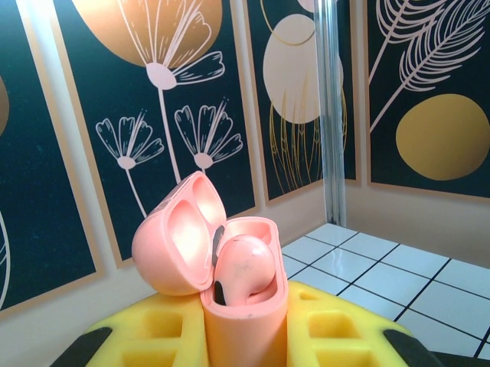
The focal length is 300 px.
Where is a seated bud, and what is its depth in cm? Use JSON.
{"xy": [243, 267], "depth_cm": 7.6}
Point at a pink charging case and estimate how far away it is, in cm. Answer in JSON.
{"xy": [245, 325], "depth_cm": 6.6}
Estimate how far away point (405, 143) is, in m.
0.684
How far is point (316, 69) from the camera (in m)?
0.766
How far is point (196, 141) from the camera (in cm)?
58.2
